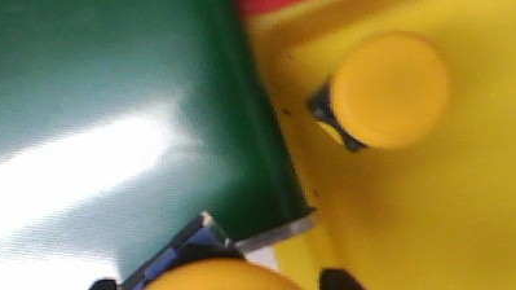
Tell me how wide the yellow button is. The width of the yellow button is 0.036 metres.
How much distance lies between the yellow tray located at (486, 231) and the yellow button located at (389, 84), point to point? The distance from the yellow tray located at (486, 231) to the yellow button located at (389, 84) is 0.109 metres.
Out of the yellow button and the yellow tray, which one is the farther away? Comparing the yellow button with the yellow tray, the object at greater depth is the yellow tray.
